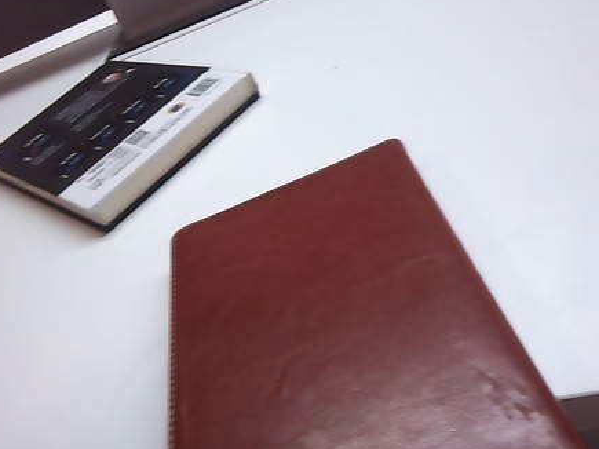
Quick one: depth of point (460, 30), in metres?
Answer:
Roughly 0.471 m
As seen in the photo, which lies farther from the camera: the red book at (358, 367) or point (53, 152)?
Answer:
Point (53, 152)
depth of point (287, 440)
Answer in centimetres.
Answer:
Roughly 23.8 cm
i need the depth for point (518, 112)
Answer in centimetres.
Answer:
Roughly 37.1 cm
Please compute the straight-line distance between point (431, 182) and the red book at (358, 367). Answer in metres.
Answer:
Roughly 0.141 m
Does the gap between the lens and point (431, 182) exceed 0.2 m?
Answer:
Yes
